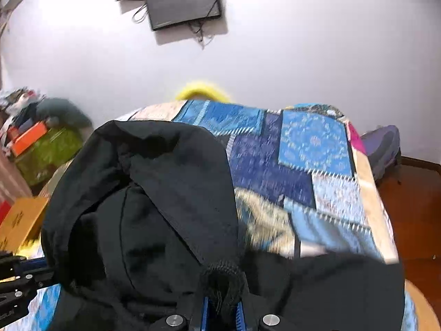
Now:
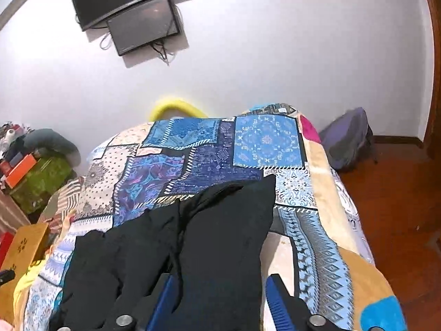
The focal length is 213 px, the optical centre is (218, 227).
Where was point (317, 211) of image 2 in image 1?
[370, 231]
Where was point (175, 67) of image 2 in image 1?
[209, 51]
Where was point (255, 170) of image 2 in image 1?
[303, 173]
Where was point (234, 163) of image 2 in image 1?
[280, 160]
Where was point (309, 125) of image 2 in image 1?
[355, 133]
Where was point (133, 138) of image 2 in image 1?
[161, 114]
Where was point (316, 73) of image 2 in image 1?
[354, 83]
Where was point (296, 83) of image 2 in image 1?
[333, 89]
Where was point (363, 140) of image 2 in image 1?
[392, 159]
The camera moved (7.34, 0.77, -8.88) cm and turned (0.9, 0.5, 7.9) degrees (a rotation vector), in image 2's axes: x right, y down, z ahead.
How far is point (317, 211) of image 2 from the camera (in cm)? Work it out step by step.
Match in image 1: (370, 231)
Lens distortion: too large to triangulate
Depth ≈ 42.5 cm
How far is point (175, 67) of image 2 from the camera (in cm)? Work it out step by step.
Match in image 1: (209, 51)
Lens distortion: too large to triangulate
Depth ≈ 100.2 cm
